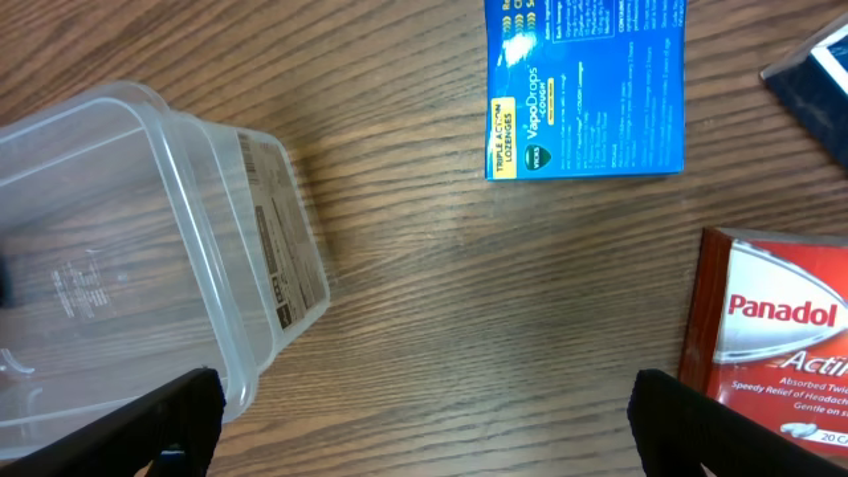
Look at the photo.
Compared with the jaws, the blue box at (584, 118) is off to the right.
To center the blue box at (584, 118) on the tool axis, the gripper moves 6.8 cm right and 4.2 cm up.
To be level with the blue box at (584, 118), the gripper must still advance 11.1 cm.
